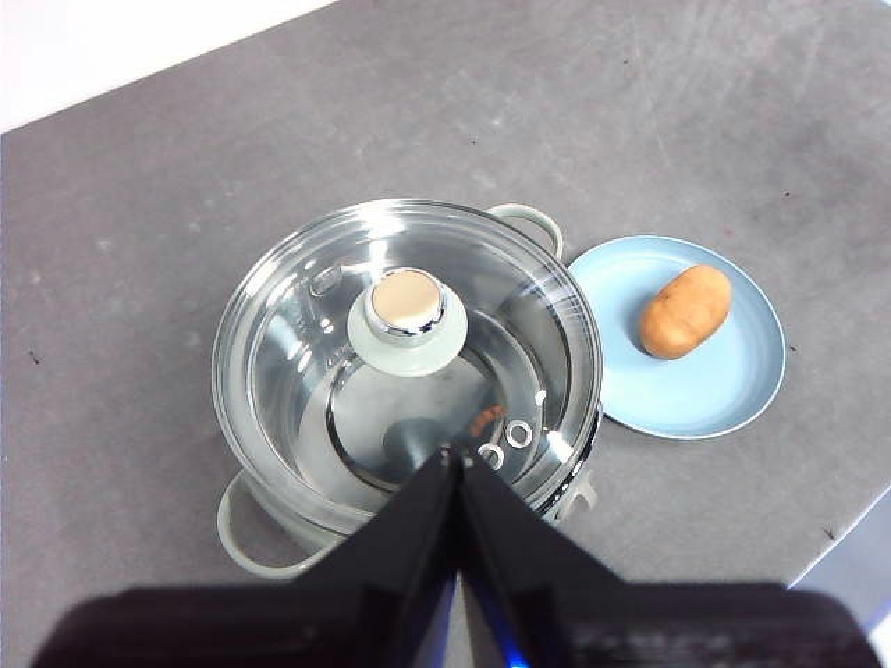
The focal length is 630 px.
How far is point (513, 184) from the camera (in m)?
0.650
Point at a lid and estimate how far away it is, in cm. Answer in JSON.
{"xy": [407, 327], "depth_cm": 34.6}
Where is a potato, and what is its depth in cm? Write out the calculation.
Position in the image: (691, 306)
Edges: (643, 346), (727, 279)
Apparent span = √((727 − 643)² + (346 − 279)²) = 107 px
Real span ≈ 9.0 cm
Distance = focal length × real span ÷ apparent span = 630 × 9.0 ÷ 107 = 53.0 cm
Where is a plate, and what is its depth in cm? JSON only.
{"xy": [700, 395], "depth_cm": 53.1}
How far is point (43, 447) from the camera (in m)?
0.504
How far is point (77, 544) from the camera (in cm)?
46.8
